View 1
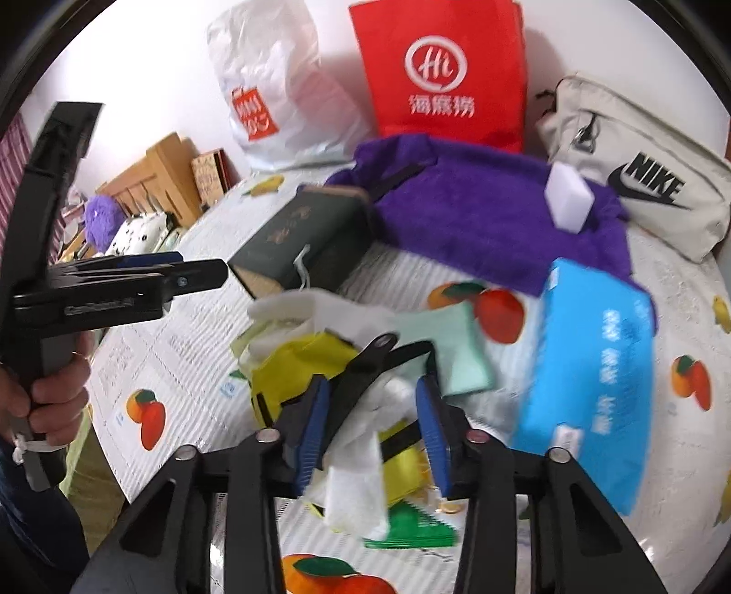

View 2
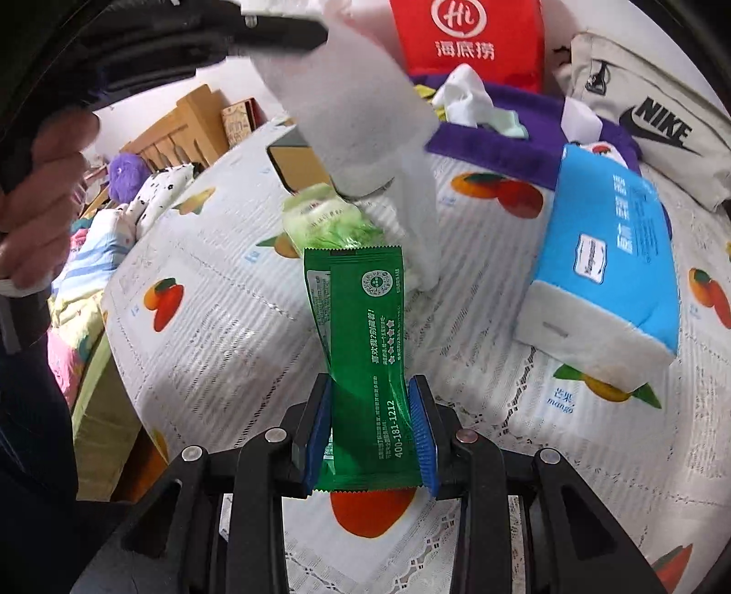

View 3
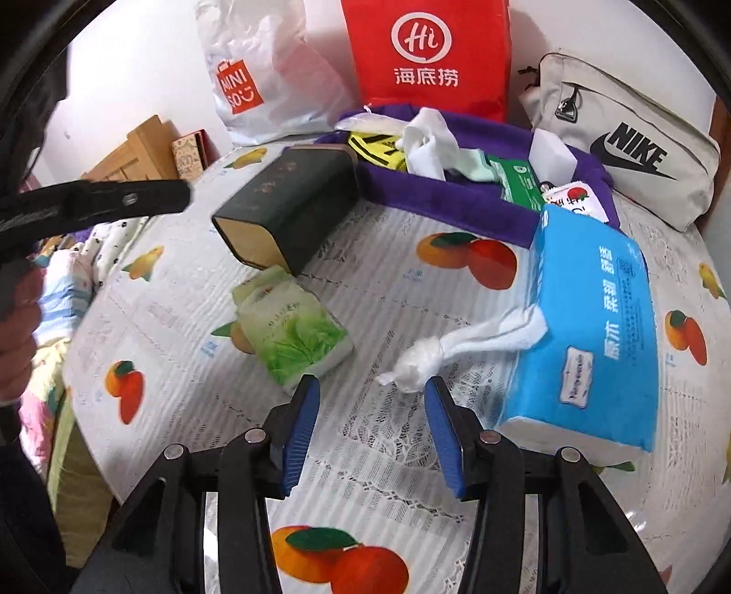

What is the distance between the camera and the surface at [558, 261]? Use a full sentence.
The z-distance from the camera to the surface at [558, 261] is 0.134m.

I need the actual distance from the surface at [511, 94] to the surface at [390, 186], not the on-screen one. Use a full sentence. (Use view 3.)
The estimated distance from the surface at [390, 186] to the surface at [511, 94] is 0.345m.

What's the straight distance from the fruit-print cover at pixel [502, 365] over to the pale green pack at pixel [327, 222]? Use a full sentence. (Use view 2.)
The estimated distance from the pale green pack at pixel [327, 222] to the fruit-print cover at pixel [502, 365] is 0.149m.

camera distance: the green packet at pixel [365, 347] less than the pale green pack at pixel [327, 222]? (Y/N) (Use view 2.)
Y.

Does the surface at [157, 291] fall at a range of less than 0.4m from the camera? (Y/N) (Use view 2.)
Y.

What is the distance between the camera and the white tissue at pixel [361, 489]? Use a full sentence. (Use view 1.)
The camera sees the white tissue at pixel [361, 489] at a depth of 0.111m.

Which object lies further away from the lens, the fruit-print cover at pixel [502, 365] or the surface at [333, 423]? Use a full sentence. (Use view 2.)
Out of the fruit-print cover at pixel [502, 365] and the surface at [333, 423], the one further from the camera is the fruit-print cover at pixel [502, 365].

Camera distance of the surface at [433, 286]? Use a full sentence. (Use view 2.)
Judging by eye, the surface at [433, 286] is 0.169m from the camera.

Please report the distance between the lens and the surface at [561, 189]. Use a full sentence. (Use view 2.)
The camera is separated from the surface at [561, 189] by 0.127m.

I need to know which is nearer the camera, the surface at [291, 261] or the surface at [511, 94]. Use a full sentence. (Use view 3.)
Checking the surface at [291, 261] against the surface at [511, 94], the one with less depth is the surface at [291, 261].

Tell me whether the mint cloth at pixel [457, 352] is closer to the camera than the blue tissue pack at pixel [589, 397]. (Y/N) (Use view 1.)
N.

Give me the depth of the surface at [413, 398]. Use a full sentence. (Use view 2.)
The distance between the lens and the surface at [413, 398] is 0.109m.

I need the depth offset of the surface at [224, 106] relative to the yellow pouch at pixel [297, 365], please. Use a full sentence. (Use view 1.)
The surface at [224, 106] sits deeper in the scene than the yellow pouch at pixel [297, 365], by 0.382m.

